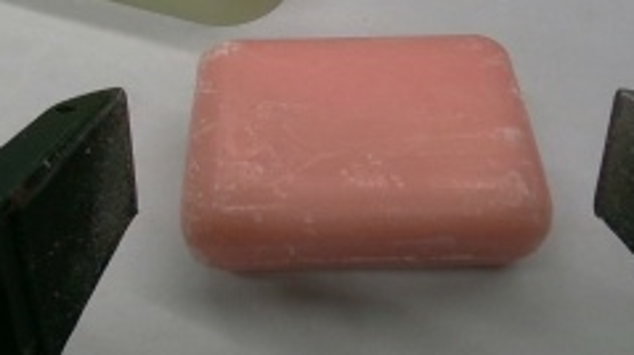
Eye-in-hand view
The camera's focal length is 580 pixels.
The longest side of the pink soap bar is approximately 7.3 centimetres.
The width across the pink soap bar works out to 5.2 centimetres.
